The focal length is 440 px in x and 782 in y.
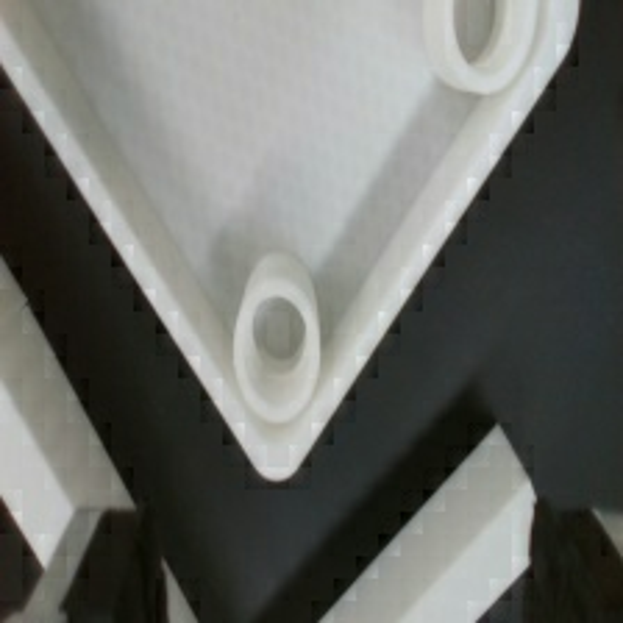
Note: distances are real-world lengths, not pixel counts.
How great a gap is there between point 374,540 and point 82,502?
129 millimetres

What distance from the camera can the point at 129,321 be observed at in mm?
193

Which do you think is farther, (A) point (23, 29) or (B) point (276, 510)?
(B) point (276, 510)

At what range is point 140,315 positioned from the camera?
193 millimetres

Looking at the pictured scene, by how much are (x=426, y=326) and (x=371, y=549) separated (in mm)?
69

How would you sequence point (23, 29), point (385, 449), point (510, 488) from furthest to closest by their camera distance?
point (385, 449) > point (510, 488) > point (23, 29)

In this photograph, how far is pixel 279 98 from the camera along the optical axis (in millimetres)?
179

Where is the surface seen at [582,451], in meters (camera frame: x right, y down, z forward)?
(0.128, 0.039, 0.211)

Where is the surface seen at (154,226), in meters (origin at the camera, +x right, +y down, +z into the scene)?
(-0.066, -0.018, 0.180)

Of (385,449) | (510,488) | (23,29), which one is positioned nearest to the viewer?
(23,29)

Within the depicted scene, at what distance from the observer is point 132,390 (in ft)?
0.65

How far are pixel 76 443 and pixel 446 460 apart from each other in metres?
0.16

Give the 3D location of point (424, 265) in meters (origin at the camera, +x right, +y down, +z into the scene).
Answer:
(0.040, -0.009, 0.164)

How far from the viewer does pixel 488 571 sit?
190 mm

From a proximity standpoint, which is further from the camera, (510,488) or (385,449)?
(385,449)

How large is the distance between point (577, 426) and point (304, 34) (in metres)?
0.16

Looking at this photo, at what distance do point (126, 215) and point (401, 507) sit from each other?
5.64 inches

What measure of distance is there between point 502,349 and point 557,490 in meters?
0.05

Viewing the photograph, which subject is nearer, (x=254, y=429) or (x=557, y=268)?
(x=254, y=429)

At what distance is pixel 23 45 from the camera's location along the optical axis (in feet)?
0.53

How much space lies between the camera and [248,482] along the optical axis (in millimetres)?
208

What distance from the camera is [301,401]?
0.17 metres

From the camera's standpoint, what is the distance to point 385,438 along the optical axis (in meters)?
0.21
